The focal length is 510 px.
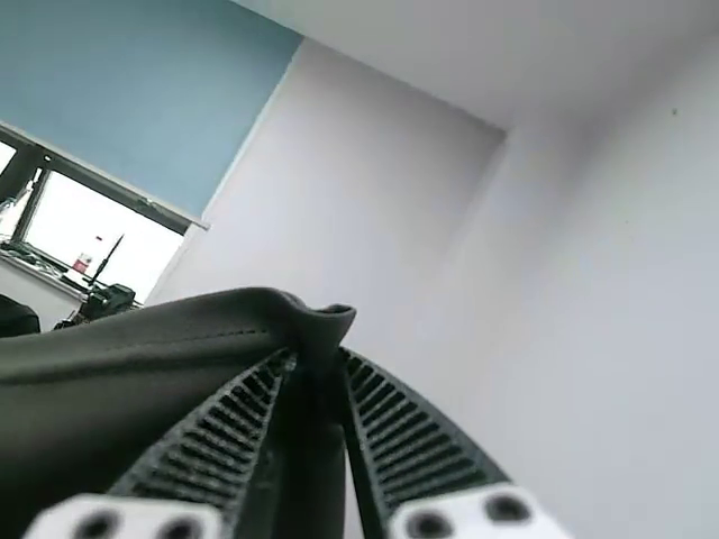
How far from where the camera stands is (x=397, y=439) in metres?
0.093

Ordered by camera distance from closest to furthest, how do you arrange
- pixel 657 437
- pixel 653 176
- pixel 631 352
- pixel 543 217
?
pixel 657 437 → pixel 631 352 → pixel 653 176 → pixel 543 217

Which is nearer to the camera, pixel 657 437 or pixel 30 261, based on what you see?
pixel 657 437

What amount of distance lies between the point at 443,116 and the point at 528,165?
0.349 m

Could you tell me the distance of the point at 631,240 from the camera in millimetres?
1169

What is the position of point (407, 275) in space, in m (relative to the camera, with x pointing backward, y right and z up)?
(-1.700, 0.180, -0.043)

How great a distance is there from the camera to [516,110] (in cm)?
169.7

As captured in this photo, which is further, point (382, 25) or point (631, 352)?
point (382, 25)

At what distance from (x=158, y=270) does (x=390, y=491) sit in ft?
5.671

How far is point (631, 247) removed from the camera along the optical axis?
1158 mm

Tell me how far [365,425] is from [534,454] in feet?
3.784

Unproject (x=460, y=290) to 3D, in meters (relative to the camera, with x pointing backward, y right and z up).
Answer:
(-1.601, 0.335, -0.087)

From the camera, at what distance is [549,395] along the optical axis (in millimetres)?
1159

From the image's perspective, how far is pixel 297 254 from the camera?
1675 millimetres

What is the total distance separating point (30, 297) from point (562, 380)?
155.7 cm

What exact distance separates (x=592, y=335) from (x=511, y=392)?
264mm

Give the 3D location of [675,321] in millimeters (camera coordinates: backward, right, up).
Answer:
(-945, 595, -109)

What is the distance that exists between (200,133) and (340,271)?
65.5 cm

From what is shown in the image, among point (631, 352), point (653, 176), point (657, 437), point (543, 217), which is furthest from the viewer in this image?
point (543, 217)

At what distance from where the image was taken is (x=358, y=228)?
1.707 m

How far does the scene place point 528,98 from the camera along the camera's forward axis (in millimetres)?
1635

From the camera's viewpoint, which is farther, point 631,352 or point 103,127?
point 103,127

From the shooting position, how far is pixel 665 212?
3.653ft
